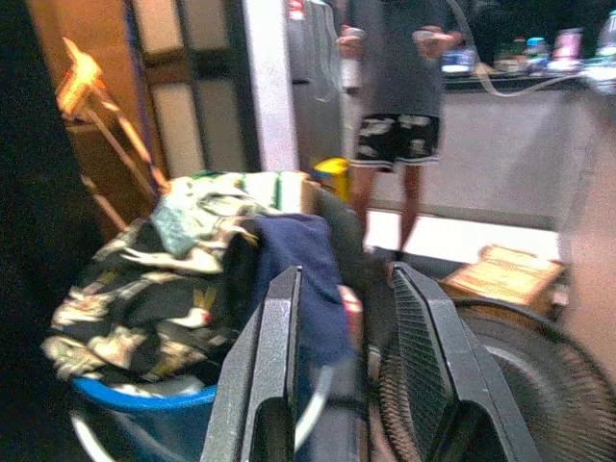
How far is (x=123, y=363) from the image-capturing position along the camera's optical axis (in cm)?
39.9

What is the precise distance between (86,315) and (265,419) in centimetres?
44.9

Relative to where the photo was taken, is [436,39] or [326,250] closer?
[326,250]

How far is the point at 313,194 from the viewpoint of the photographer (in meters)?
0.641

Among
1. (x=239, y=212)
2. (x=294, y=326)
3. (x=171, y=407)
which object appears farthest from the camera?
(x=239, y=212)

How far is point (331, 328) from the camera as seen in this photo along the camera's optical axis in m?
0.421

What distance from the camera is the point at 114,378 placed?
403 mm

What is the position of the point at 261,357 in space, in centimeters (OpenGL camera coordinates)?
(-0.9, -2.5, -7.3)

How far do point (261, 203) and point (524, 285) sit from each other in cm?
96.1

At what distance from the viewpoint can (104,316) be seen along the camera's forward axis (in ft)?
1.413

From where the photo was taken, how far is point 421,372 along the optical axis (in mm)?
81

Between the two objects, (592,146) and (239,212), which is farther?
(592,146)

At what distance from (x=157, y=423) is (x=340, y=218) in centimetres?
40.7

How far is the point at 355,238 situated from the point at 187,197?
29.6 centimetres

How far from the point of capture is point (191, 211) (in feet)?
1.631

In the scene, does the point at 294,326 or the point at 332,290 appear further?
the point at 332,290

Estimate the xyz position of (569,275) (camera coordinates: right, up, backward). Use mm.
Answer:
(726, -145, -1081)

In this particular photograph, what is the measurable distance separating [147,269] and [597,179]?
36.89 inches

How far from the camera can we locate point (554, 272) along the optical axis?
47.93 inches

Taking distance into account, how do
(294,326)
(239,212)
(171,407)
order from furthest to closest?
(239,212), (171,407), (294,326)

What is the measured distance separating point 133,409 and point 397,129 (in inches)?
46.77

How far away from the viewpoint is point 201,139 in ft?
3.389

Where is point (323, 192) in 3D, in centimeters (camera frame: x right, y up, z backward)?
(2.5, 5.5, -67.3)
